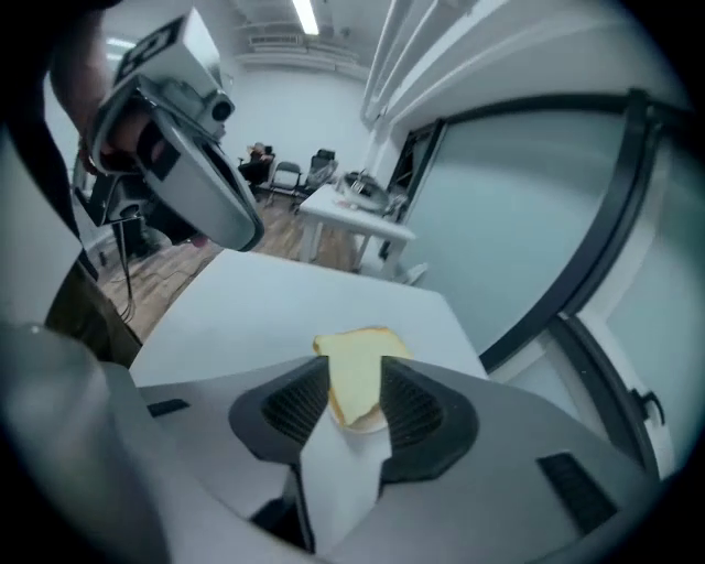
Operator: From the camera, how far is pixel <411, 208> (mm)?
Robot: roughly 1696 mm
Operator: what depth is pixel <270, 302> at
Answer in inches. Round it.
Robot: roughly 11 in
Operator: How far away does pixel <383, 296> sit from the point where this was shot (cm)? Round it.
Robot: roughly 39 cm
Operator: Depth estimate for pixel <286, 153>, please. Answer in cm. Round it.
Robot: roughly 285 cm
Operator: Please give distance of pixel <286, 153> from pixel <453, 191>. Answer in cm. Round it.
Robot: roughly 340 cm
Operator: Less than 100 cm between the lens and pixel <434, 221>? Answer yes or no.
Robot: no
